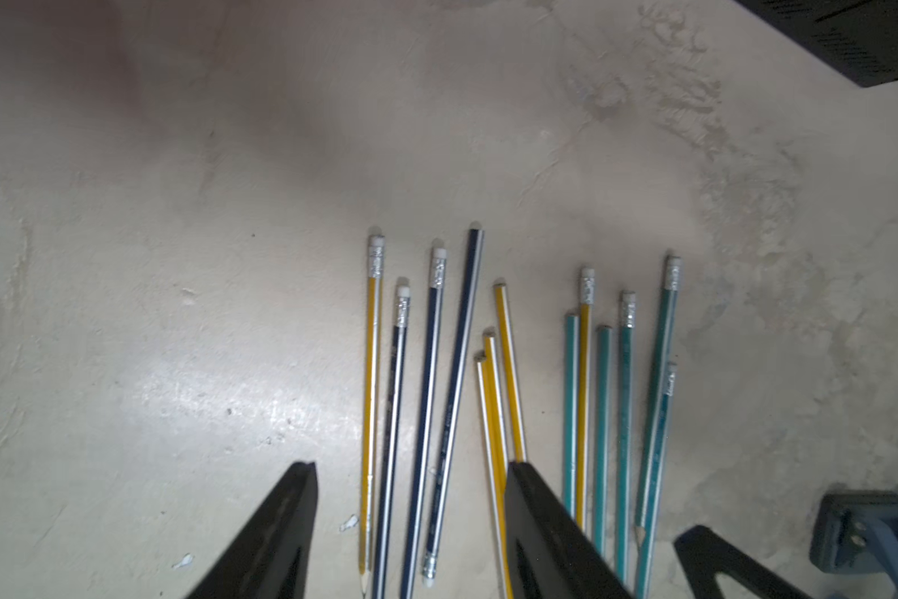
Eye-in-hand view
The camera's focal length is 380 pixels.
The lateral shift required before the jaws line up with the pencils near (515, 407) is 5 cm right.
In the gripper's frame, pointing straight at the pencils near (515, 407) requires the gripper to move down.
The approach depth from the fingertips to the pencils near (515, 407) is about 9 cm.
